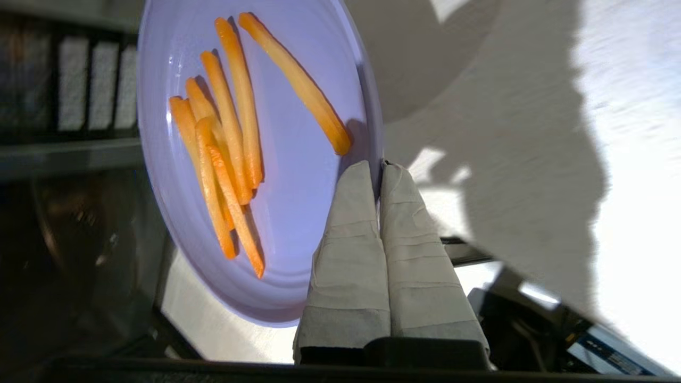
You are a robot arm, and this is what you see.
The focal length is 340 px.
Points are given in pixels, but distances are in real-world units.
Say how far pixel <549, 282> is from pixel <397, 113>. roughly 17.7 cm
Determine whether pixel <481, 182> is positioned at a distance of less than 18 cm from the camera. no
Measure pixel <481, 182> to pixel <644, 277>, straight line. Best guess: 12.2 cm.
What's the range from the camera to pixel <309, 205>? It's about 17.7 cm away.
